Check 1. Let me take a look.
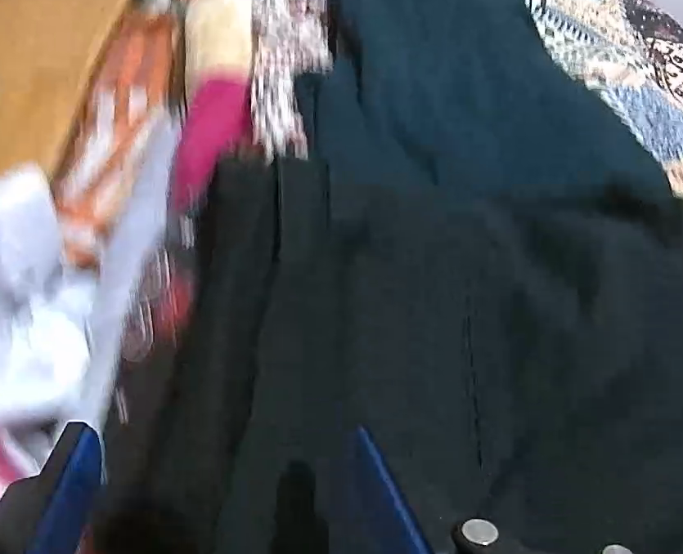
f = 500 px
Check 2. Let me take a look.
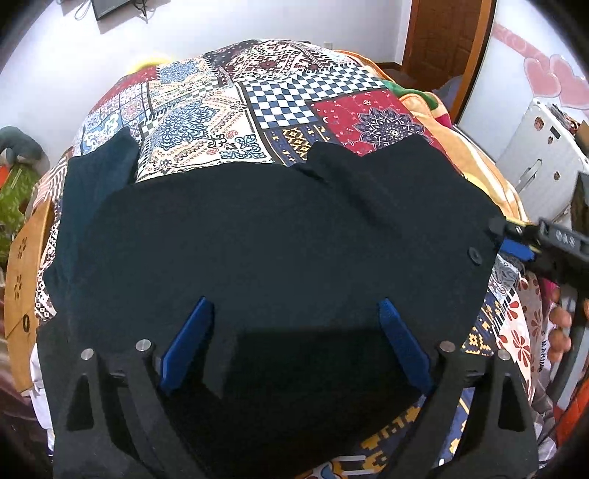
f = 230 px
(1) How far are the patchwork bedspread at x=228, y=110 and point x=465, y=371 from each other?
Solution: 343 millimeters
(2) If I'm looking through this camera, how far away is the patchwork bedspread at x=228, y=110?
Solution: 266 millimeters
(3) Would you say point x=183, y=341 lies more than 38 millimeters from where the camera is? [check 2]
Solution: Yes
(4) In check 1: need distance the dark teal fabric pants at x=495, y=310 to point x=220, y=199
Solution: 126 millimeters
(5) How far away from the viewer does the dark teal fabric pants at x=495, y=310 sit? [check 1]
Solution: 205 millimeters
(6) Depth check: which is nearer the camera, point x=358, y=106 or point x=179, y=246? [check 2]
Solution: Point x=179, y=246
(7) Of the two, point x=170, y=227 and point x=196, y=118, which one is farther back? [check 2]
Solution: Point x=196, y=118
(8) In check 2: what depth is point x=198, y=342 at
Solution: 85 millimeters
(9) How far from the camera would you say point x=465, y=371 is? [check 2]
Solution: 50 millimeters
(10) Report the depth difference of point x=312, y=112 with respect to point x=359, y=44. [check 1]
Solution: -51 millimeters
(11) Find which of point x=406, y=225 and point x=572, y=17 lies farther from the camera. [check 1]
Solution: Point x=572, y=17
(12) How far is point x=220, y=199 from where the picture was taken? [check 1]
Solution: 211 millimeters
